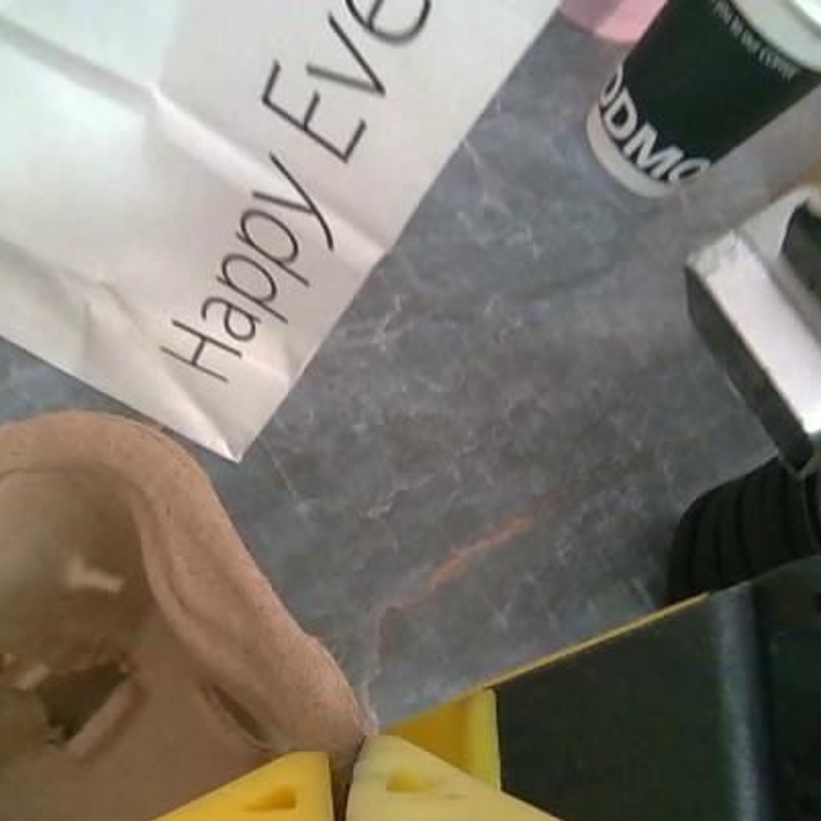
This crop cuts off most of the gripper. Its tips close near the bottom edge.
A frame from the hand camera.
tool-frame move to the bag at (x=156, y=188):
left 43 mm; up 56 mm; forward 113 mm
